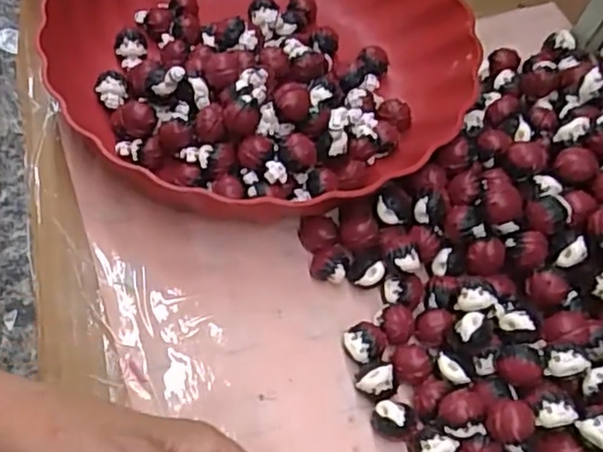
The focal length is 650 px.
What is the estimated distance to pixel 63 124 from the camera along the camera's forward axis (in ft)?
1.265

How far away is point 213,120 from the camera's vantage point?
35.6cm

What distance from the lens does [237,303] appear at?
0.343 m

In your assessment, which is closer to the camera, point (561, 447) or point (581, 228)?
point (561, 447)

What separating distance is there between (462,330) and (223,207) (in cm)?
12.8

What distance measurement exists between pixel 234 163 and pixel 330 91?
0.077 meters

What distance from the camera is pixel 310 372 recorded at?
325 millimetres

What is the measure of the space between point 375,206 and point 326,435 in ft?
0.406

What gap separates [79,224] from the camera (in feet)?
1.167

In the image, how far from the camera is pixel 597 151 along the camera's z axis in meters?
0.368

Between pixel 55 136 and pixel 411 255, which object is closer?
pixel 411 255

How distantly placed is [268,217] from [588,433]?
17.7 centimetres

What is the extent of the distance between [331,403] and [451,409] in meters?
0.055

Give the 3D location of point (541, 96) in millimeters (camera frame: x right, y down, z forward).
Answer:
(142, -75, 442)

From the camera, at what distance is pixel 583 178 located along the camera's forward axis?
368 mm

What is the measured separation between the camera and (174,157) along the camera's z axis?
371 millimetres

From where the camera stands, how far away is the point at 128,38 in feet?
1.363

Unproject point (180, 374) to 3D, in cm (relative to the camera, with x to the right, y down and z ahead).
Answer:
(-6.1, 7.4, 31.0)

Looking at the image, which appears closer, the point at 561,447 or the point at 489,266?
the point at 561,447

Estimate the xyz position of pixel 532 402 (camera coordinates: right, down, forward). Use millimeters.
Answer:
(103, 82, 310)

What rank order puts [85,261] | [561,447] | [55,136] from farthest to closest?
[55,136] > [85,261] > [561,447]

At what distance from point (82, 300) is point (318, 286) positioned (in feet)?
0.416

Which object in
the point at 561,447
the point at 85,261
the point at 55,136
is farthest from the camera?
the point at 55,136
